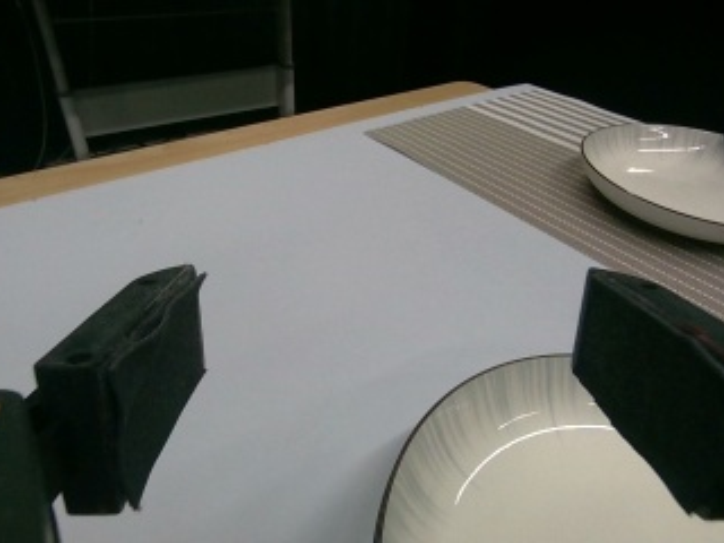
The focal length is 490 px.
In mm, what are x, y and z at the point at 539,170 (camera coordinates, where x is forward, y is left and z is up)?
(448, -159, 91)

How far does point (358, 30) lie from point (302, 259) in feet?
5.916

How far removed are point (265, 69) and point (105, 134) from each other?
1.951 feet

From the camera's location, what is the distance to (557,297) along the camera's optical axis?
0.307 m

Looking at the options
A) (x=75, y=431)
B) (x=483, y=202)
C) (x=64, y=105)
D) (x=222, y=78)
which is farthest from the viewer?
(x=222, y=78)

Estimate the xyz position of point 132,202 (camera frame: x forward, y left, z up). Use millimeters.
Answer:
(369, 176, 53)

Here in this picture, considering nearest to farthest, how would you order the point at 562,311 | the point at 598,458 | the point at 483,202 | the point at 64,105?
the point at 598,458 → the point at 562,311 → the point at 483,202 → the point at 64,105

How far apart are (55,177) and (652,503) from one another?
18.61 inches

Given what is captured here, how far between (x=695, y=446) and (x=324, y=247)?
0.277 metres

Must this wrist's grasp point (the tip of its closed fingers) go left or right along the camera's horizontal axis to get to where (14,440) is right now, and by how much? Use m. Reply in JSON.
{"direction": "left", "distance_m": 0.045}

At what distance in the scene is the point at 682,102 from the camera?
0.838m

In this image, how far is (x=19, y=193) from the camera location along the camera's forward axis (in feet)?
1.276

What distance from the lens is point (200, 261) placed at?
0.315 m

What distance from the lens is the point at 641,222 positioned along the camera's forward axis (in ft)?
1.254

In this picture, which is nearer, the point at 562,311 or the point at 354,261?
the point at 562,311

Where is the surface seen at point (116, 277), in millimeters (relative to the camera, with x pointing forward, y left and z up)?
(298, 152, -3)

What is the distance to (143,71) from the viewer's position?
1525 millimetres

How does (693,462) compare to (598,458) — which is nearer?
(693,462)

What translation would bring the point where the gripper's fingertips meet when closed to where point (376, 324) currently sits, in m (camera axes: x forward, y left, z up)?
(0.164, -0.003, -0.022)

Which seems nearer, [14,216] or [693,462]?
[693,462]

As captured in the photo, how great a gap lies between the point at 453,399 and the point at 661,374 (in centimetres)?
11.3

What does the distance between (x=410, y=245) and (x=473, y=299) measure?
0.214 ft

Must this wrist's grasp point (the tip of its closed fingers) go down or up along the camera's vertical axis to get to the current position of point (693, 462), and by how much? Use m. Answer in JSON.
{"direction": "down", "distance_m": 0.020}

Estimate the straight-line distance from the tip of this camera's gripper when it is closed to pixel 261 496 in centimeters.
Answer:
12.4

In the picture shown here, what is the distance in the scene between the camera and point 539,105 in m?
0.591

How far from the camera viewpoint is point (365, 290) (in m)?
0.302

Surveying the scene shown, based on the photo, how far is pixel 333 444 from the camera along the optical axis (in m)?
0.215
